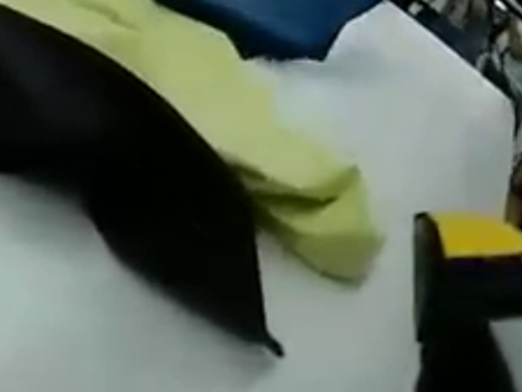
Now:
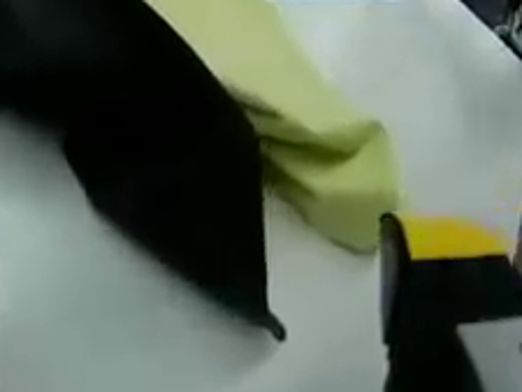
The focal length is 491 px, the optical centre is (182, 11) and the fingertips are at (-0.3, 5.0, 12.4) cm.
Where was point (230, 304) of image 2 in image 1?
[235, 331]
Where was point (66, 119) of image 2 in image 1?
[82, 182]
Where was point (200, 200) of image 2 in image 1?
[205, 247]
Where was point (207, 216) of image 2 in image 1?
[209, 260]
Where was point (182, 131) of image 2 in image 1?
[185, 191]
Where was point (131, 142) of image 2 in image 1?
[142, 201]
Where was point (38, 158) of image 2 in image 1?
[63, 217]
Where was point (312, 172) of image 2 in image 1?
[298, 217]
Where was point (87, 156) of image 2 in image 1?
[104, 214]
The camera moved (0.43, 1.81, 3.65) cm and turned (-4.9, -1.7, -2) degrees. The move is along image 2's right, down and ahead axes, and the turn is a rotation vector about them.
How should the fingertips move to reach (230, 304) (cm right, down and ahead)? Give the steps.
In image 1: (235, 331)
Lens distortion: too large to triangulate
Depth ≈ 17.3 cm
Right of the camera ≈ 1.9 cm
Down from the camera ≈ 11.9 cm
Offset = (right, down, depth) - fingertips = (1.9, 11.9, 17.3) - (-0.3, 5.0, 12.4) = (2.2, 6.9, 4.9) cm
If I closed now, would that point be between the fingertips? no
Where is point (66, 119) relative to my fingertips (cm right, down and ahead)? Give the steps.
In image 1: (82, 182)
Lens distortion: too large to triangulate
Depth ≈ 20.7 cm
Right of the camera ≈ -5.1 cm
Down from the camera ≈ 4.7 cm
Offset = (right, down, depth) - fingertips = (-5.1, 4.7, 20.7) - (-0.3, 5.0, 12.4) = (-4.8, -0.3, 8.3) cm
If I closed now, would that point be between the fingertips? no
